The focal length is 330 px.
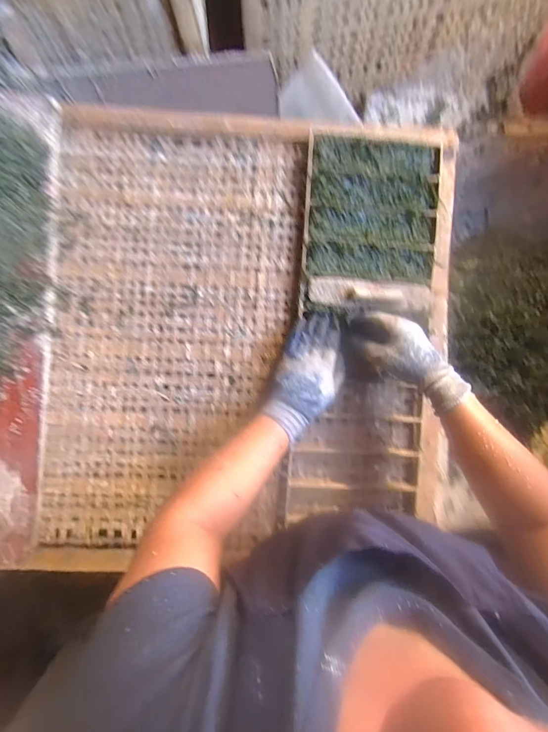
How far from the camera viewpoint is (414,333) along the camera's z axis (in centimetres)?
48.1

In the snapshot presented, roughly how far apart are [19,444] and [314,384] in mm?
497

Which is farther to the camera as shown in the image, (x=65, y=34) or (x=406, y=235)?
(x=65, y=34)

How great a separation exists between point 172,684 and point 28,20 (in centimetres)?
109.6

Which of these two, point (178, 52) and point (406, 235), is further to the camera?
point (178, 52)

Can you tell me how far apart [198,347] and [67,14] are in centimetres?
73.9

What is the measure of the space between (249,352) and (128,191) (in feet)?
1.170

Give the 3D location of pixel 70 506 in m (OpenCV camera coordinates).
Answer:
(-0.352, 0.243, 0.566)

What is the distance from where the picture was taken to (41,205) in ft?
1.806

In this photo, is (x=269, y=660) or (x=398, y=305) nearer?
(x=269, y=660)

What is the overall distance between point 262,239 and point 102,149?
0.329m

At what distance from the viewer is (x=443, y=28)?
722 mm

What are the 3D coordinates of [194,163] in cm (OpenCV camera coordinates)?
(-14.3, -36.5, 59.0)

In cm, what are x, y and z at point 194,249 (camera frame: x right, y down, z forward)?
(-14.0, -20.5, 57.8)

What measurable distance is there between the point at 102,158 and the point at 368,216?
48.1cm

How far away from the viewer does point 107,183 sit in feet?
1.896

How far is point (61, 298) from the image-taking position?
0.562 meters

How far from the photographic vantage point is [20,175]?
0.532 m

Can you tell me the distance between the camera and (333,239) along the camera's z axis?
1.836ft

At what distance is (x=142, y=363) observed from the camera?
57.4cm

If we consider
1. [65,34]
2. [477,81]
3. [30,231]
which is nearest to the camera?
[30,231]

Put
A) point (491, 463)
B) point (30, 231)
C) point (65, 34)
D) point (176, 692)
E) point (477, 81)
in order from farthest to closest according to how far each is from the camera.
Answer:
point (477, 81)
point (65, 34)
point (30, 231)
point (491, 463)
point (176, 692)

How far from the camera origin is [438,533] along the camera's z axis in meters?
0.335
